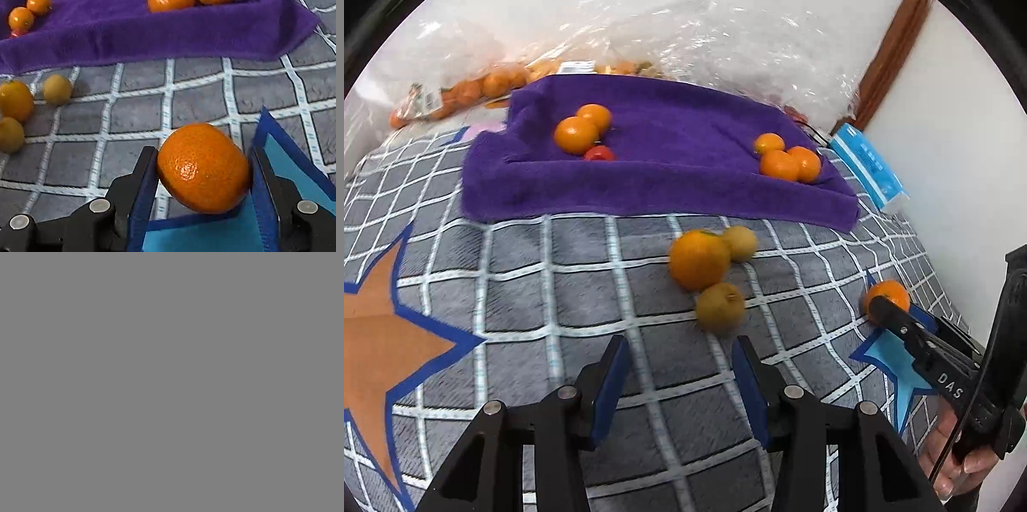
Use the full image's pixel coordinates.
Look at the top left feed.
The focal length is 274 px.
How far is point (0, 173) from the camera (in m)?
0.151
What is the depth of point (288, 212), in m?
0.074
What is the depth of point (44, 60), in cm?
21.6
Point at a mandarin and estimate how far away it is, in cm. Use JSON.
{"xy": [204, 167], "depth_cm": 9.9}
